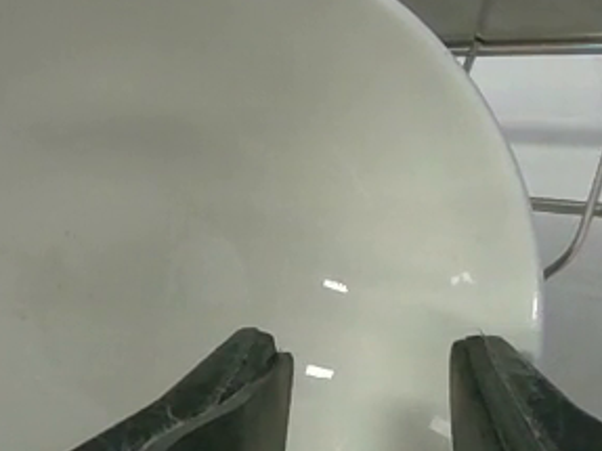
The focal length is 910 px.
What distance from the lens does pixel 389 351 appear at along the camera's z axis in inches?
6.24

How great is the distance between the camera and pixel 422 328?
0.507 ft

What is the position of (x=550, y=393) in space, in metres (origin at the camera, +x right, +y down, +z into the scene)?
(0.031, 0.021, 0.111)

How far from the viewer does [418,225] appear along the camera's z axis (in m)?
0.15

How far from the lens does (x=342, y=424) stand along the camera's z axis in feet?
0.53

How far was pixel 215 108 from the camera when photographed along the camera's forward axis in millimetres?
159

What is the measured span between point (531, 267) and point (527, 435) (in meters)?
0.05

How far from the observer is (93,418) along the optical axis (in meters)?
0.17

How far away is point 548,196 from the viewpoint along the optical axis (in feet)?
0.75

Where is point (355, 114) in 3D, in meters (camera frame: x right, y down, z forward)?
(0.009, -0.018, 0.151)

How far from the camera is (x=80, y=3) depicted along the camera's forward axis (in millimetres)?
144

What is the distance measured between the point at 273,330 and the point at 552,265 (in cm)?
8.2

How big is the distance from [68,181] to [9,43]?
0.090 feet

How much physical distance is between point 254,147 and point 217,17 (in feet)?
0.08

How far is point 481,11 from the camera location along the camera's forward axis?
7.64 inches

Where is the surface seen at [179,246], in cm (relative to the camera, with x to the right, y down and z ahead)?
(-2.2, 0.4, 17.1)
